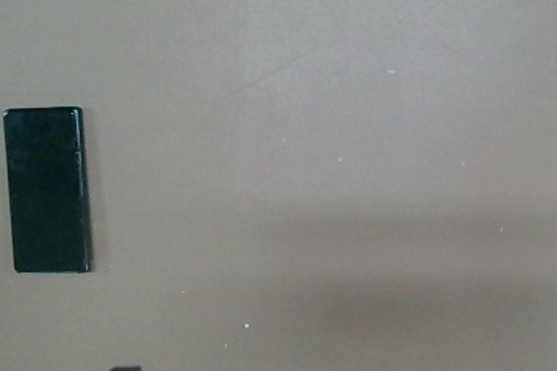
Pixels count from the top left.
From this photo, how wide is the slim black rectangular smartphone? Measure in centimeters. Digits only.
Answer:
7.4
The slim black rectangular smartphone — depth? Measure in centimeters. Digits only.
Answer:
56.4
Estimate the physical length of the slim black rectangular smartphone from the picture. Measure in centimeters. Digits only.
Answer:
15.4
